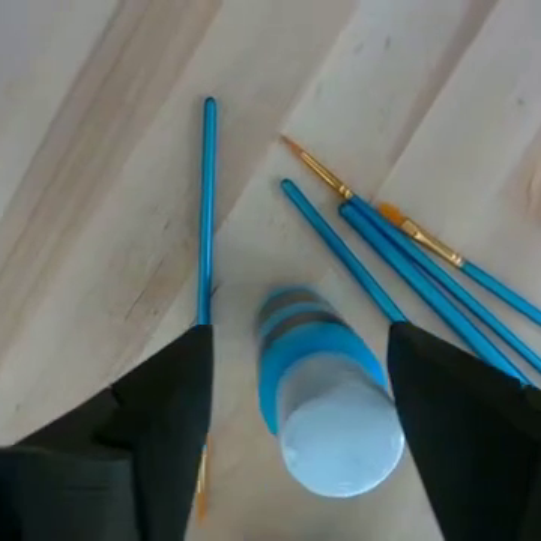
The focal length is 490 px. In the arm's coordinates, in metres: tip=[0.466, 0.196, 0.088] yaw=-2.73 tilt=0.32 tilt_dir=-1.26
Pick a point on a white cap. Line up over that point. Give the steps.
White cap: pixel (341, 441)
Going straight down, the gripper lands at: (303, 335)
Error right in the image ≈ 0.003 m
Error up in the image ≈ -0.015 m
Image right, in the arm's axes = (cos(yaw), sin(yaw)) = (cos(-2.73), sin(-2.73)) = (-0.916, -0.400)
Image up, in the arm's axes = (-sin(yaw), cos(yaw)) = (0.400, -0.916)
Move = error right * image right + error up * image up = 0.003 * (-0.916, -0.400) + (-0.015) * (0.400, -0.916) = (-0.009, 0.013) m
Target = tip + move = (0.466, 0.196) + (-0.009, 0.013) = (0.457, 0.209) m
Length of the move = sqrt((-0.009)^2 + 0.013^2) = 0.016 m
Lined up already (within 0.02 m)? 0.016 < 0.02, so yes
